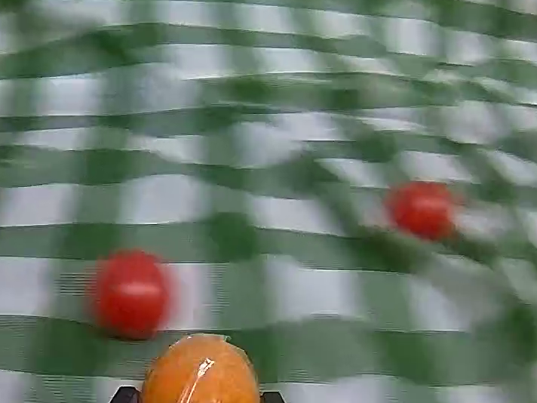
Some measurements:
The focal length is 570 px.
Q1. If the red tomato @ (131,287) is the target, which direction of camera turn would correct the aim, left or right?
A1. left

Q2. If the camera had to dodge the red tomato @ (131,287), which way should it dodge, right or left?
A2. right

